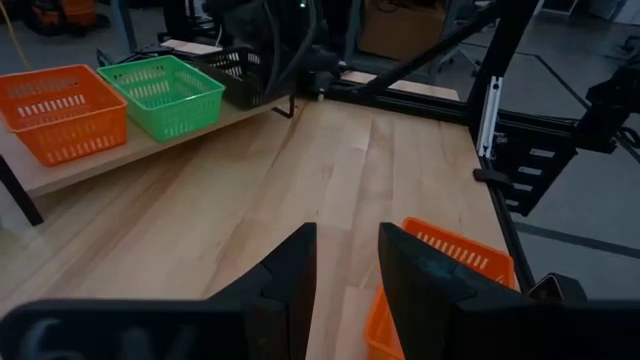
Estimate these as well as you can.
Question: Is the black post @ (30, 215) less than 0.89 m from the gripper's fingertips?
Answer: yes

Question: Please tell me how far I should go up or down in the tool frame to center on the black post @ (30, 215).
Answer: down: 0.096 m

